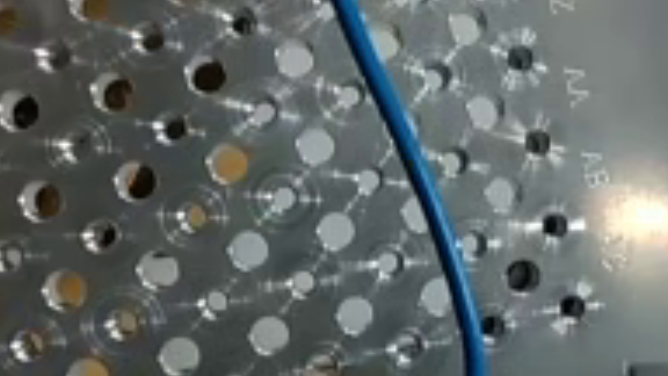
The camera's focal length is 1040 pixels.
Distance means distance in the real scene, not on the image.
The Euclidean distance from the point at (645, 109) to the point at (342, 290) measures 8.3 cm.
From where the picture was taken, the point at (342, 290) is about 24.0 cm away.
From the lens, the point at (269, 26) is about 24.1 cm away.
The distance between the lens and the point at (130, 269) is 23.9 cm.
The camera is separated from the point at (314, 308) by 24.0 cm.
